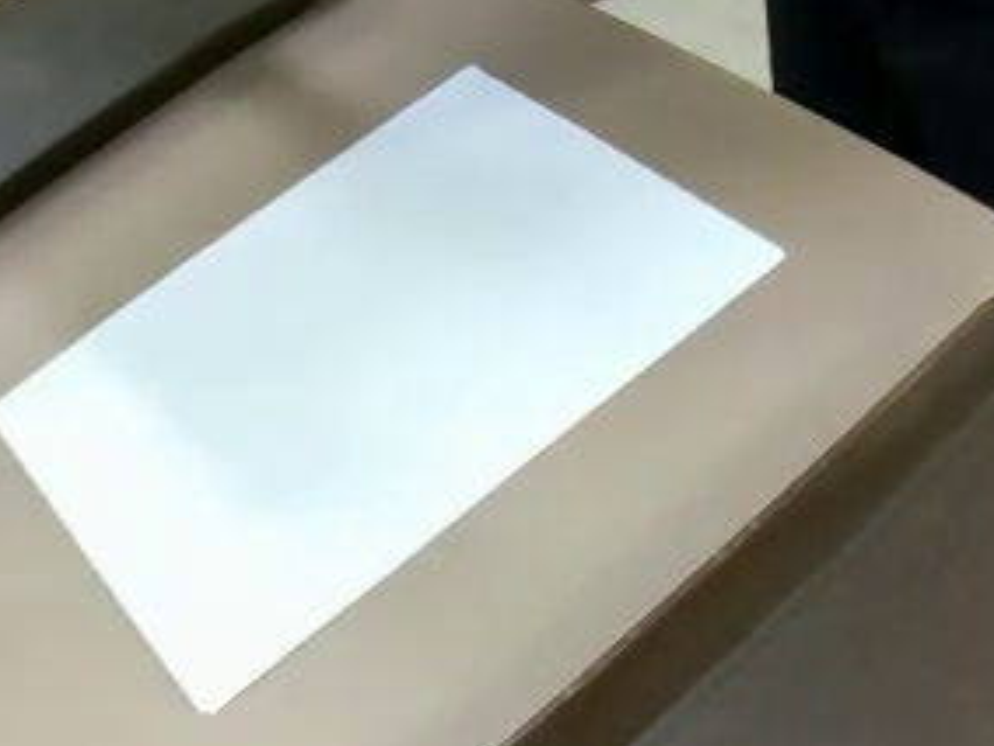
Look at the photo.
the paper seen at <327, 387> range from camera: 52.2 cm
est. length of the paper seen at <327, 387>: 29.4 cm
